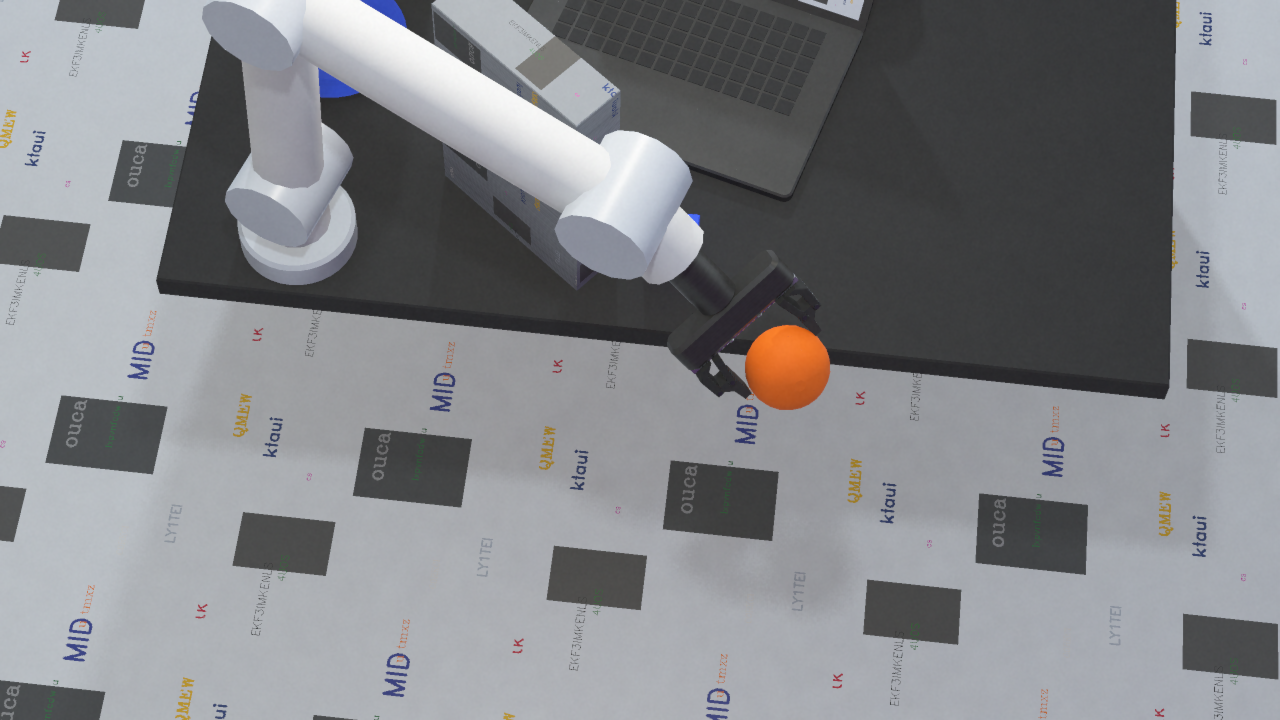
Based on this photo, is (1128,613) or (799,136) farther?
(1128,613)

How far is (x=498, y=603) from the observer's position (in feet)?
10.902

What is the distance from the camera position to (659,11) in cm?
283.4

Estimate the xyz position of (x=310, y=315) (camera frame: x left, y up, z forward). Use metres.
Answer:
(0.424, 0.057, 3.511)

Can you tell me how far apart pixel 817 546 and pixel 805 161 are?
755 millimetres

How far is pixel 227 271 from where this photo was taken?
105.84 inches

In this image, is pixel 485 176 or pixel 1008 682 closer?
pixel 485 176

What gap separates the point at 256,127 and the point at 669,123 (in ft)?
1.554

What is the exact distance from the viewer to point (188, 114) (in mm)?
3656

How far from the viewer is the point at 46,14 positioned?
373.0cm

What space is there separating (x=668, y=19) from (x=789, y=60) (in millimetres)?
134

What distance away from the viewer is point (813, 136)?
2763 millimetres

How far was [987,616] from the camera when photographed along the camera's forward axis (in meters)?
3.327

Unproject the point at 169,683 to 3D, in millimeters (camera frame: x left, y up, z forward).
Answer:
(564, -388, 3265)

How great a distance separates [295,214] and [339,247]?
0.351ft

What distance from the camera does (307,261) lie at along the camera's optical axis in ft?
8.710

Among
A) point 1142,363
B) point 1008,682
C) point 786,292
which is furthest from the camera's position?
point 1008,682
